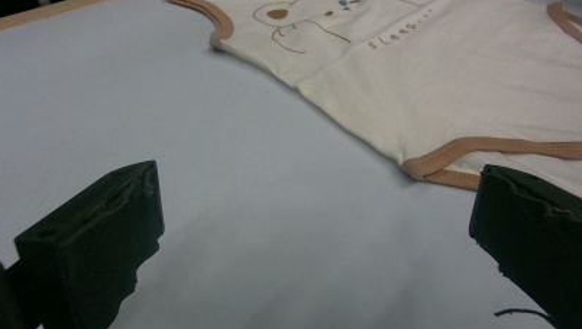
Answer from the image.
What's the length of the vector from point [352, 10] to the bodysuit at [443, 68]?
12.1 cm

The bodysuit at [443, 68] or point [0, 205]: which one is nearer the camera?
point [0, 205]

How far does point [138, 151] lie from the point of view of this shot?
18.9 cm

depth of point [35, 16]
35.2 cm

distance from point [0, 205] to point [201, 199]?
10.7 cm

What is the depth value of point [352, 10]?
31.4 cm

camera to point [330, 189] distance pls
16.9 cm

